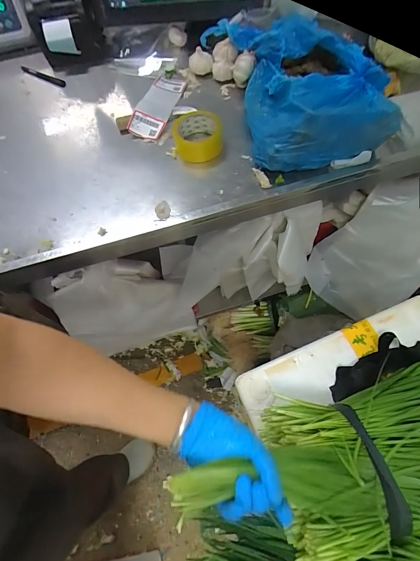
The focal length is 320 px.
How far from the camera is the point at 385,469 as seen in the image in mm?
427

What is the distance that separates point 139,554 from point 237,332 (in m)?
0.777

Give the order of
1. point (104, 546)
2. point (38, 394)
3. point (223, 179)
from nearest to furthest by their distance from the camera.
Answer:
point (38, 394), point (223, 179), point (104, 546)

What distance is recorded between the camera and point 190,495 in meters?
0.342

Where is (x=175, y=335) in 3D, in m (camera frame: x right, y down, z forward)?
(-0.141, 0.225, 1.291)

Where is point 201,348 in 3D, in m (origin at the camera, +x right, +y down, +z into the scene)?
(-0.033, 0.273, 1.265)

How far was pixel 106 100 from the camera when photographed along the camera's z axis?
2.510ft

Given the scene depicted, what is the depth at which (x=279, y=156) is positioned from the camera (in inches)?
22.37

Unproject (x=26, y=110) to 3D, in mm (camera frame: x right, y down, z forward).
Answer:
(-444, -410, 763)

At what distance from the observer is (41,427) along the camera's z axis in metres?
1.140

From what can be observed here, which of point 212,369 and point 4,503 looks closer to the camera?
point 4,503

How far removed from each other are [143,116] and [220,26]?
285 mm

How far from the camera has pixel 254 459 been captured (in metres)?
0.359

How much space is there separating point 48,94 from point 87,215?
37.5 cm

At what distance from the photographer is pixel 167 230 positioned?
0.581m

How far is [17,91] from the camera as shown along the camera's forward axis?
78.6 centimetres

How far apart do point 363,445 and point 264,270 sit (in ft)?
1.734

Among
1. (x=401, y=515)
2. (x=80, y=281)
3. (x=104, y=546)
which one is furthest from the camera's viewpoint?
(x=104, y=546)

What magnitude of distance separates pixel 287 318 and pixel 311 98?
27.37 inches

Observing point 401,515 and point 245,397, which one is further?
point 245,397

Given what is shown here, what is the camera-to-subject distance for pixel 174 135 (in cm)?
67.2

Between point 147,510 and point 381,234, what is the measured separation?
113.9 centimetres

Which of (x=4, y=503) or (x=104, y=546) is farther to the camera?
(x=104, y=546)
